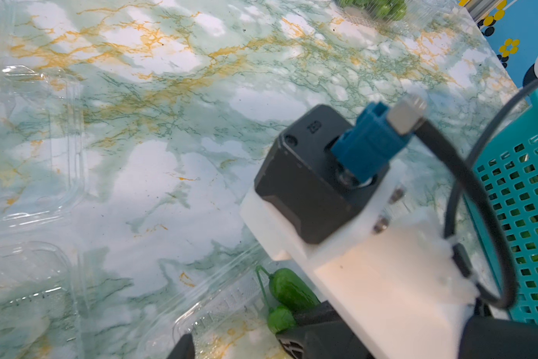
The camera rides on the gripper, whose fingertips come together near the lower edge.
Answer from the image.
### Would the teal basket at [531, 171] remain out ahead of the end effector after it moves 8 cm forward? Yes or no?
yes

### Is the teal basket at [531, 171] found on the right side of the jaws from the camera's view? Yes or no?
yes

